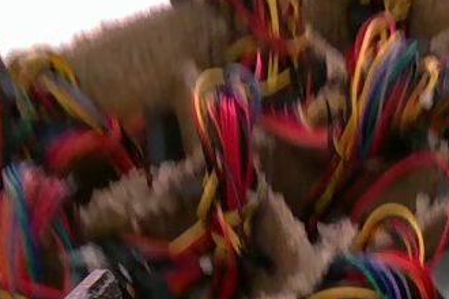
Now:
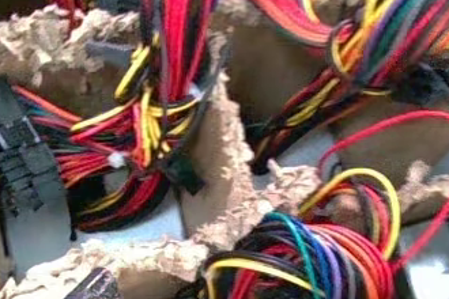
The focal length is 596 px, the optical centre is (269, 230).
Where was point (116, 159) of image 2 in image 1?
[205, 263]
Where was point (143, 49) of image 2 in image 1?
[210, 176]
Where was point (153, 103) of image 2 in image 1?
[225, 211]
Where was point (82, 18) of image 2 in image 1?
[157, 174]
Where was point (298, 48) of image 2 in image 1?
[306, 155]
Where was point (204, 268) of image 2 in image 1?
out of view
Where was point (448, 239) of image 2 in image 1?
out of view
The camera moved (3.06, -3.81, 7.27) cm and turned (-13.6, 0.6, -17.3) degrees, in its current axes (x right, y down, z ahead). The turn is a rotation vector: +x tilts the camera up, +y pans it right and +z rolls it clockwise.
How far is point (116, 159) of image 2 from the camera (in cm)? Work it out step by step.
Match in image 1: (205, 263)
Lens distortion: small
Corrected for the turn = (205, 263) rotated by (13.6, -0.6, 17.3) degrees = (212, 100)
Disparity in x = 212 - 116 = 96 px
Pixels from centre = 212 - 269 = -57 px
Depth = (focal length * move right - pixels from centre * move ahead) / disparity = (596 * 3.06 - (-57) * 7.27) / 96 = (1823.76 - (-414.39)) / 96 = 2238.15 / 96 = 23.3 cm
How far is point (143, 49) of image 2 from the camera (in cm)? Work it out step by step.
Match in image 1: (210, 176)
Lens distortion: small
Corrected for the turn = (210, 176) rotated by (13.6, -0.6, 17.3) degrees = (242, 12)
Disparity in x = 242 - 143 = 99 px
Pixels from centre = 242 - 269 = -27 px
Depth = (focal length * move right - pixels from centre * move ahead) / disparity = (596 * 3.06 - (-27) * 7.27) / 99 = (1823.76 - (-196.29)) / 99 = 2020.05 / 99 = 20.4 cm
